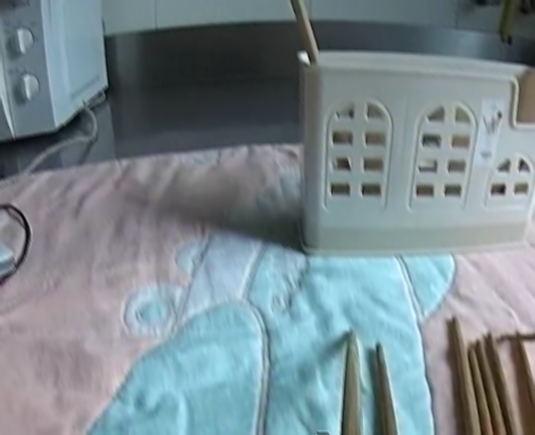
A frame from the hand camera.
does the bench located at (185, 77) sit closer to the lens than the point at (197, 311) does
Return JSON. {"result": false}
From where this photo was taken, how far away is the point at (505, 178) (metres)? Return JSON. {"result_m": 0.362}
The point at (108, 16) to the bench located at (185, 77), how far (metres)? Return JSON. {"result_m": 0.231}
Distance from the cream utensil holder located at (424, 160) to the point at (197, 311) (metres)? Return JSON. {"result_m": 0.188}
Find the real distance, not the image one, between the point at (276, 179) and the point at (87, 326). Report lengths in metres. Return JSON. {"result_m": 0.259}
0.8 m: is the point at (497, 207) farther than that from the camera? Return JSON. {"result": false}
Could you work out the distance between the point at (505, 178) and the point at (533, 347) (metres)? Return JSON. {"result_m": 0.141}
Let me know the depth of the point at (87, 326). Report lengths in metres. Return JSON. {"result_m": 0.321}
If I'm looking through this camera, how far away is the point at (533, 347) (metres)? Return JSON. {"result_m": 0.279}
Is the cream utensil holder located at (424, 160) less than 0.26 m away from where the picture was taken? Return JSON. {"result": false}
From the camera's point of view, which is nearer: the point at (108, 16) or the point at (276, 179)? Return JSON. {"result": "point at (276, 179)"}
